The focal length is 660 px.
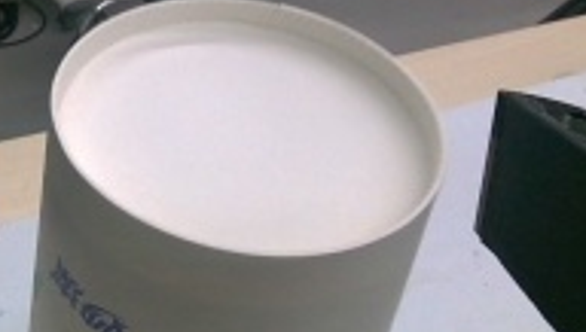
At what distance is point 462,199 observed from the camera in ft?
1.20

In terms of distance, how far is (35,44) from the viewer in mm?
1405

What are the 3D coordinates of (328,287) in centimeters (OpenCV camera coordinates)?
(0.5, 1.8, 10.1)

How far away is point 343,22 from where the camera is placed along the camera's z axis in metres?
1.71

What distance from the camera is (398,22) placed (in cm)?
176.3

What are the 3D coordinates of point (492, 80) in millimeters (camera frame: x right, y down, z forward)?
(133, -59, 477)

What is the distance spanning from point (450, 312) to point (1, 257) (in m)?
0.20

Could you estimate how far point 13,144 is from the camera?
0.34 metres

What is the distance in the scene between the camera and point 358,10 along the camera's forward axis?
5.798 ft

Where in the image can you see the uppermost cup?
(224, 272)

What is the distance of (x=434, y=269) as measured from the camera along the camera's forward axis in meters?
0.33

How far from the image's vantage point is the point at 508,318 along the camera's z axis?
31.6 centimetres

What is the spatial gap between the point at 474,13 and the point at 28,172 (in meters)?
1.72

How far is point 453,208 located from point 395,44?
4.526 feet
